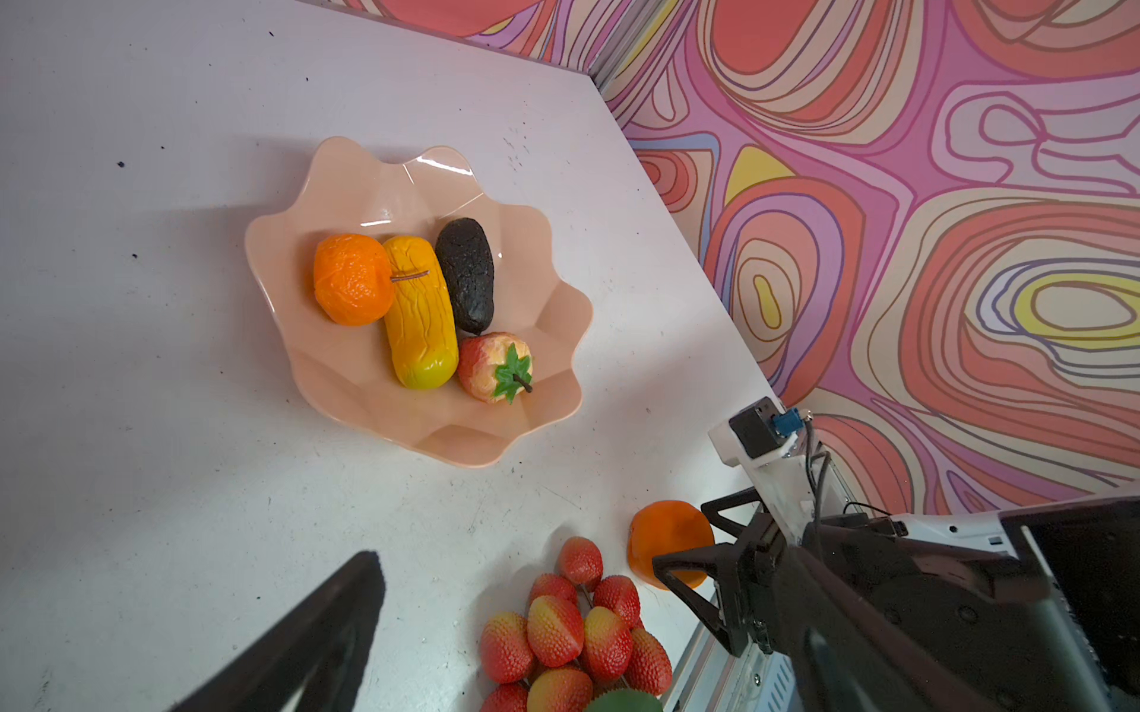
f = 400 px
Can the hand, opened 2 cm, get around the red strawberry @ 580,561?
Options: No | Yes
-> No
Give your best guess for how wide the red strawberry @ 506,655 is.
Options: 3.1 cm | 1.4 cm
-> 3.1 cm
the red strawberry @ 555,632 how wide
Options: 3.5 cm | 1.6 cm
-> 3.5 cm
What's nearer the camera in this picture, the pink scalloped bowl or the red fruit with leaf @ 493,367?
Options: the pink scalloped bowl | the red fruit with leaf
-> the pink scalloped bowl
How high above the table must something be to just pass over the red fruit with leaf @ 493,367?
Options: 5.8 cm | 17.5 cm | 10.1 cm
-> 5.8 cm
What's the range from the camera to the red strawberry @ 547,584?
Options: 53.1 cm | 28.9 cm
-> 28.9 cm
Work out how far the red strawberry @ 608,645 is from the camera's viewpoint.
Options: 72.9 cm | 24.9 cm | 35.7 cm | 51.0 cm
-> 24.9 cm
